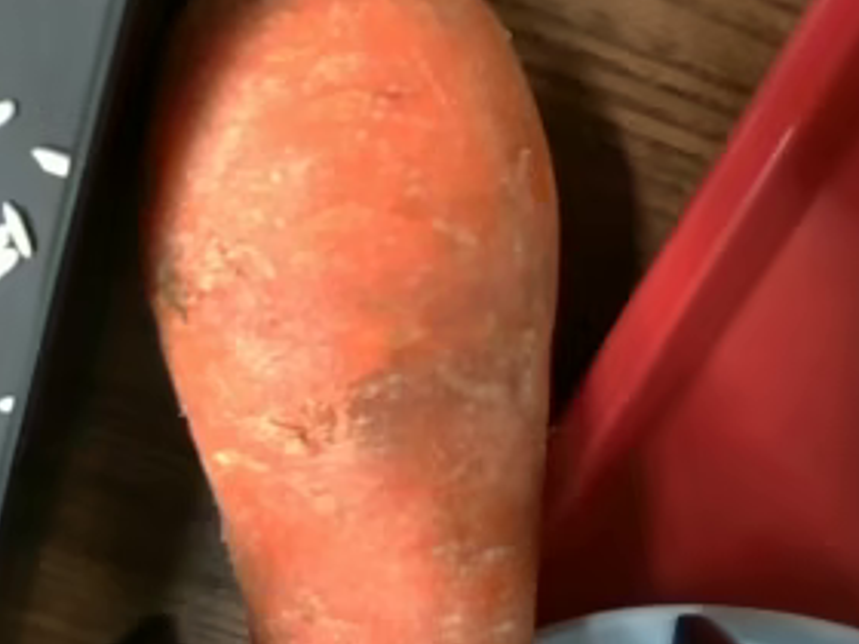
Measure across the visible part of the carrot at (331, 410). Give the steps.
Physical size ~ 3.2 cm
Edge pixels: (185, 410), (544, 410)
Size in the image = 544 - 185 = 359 px
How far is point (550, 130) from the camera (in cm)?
11.0
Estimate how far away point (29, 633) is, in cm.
14.3
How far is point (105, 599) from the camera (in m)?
0.14
